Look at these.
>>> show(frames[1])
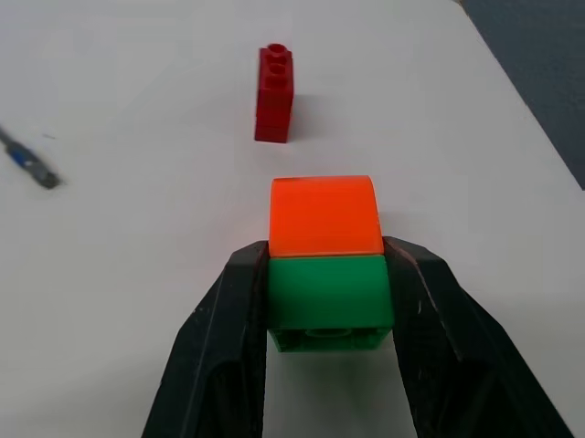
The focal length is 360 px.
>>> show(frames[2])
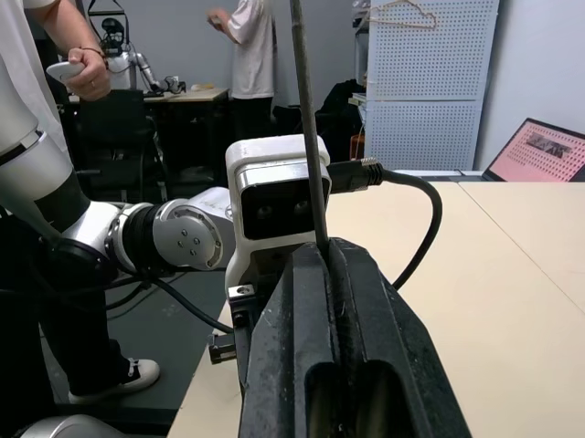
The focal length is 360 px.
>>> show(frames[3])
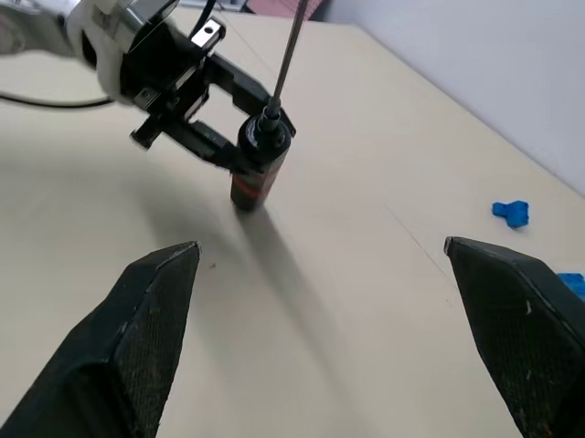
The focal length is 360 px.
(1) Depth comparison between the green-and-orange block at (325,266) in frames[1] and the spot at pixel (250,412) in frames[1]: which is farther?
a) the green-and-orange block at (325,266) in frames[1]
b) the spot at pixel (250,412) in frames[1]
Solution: a
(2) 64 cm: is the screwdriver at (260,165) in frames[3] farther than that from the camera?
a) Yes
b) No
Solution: b
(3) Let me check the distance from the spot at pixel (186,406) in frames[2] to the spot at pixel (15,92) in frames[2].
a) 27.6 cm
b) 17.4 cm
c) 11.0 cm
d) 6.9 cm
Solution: a
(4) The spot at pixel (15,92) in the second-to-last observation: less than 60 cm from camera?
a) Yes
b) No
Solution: a
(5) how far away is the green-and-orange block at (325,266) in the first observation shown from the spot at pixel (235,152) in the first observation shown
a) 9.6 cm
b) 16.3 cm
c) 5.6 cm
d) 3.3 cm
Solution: a
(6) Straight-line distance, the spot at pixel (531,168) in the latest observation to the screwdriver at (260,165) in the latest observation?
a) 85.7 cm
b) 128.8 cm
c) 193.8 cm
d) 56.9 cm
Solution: d
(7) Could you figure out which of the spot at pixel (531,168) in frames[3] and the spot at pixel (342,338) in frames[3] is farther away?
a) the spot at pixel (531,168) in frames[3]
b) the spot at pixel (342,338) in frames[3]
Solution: a
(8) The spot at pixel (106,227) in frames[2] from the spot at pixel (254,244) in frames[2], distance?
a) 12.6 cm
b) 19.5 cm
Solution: b
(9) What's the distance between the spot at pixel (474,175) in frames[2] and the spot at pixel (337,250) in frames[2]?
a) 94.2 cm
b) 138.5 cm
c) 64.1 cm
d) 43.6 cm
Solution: b
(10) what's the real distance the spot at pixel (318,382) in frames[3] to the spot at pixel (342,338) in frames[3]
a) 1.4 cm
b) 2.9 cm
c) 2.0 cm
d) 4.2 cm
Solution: d
